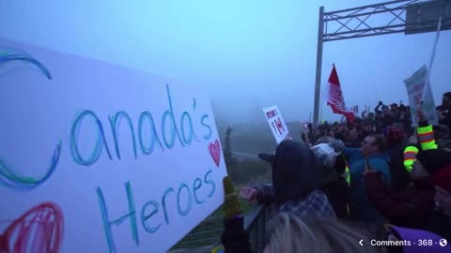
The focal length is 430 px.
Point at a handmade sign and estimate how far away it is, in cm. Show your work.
Position in the image: (418, 96)
Edges: (415, 72), (429, 123)
Span in pixels = sqrt((429 - 415)**2 + (123 - 72)**2) = 53 px
Physical span ~ 57.8 cm
Depth = focal length * physical span / span in pixels = 430 * 57.8 / 53 = 468.9 cm
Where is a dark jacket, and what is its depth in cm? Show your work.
Position in the image: (403, 201)
Edges: (366, 190), (433, 210)
Span in pixels = sqrt((433 - 366)**2 + (210 - 190)**2) = 70 px
Physical span ~ 51.3 cm
Depth = focal length * physical span / span in pixels = 430 * 51.3 / 70 = 315.1 cm
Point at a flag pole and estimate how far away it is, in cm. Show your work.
Position in the image: (431, 62)
Edges: (420, 105), (441, 16)
Span in pixels = sqrt((441 - 420)**2 + (105 - 16)**2) = 91 px
Physical span ~ 96.6 cm
Depth = focal length * physical span / span in pixels = 430 * 96.6 / 91 = 456.5 cm
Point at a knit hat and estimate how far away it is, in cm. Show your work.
Position in the image: (294, 171)
Edges: (288, 141), (300, 197)
Span in pixels = sqrt((300 - 288)**2 + (197 - 141)**2) = 57 px
Physical span ~ 35.4 cm
Depth = focal length * physical span / span in pixels = 430 * 35.4 / 57 = 267.1 cm
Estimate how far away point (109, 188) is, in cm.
216.0
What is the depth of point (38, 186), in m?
1.96
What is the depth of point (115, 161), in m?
2.21
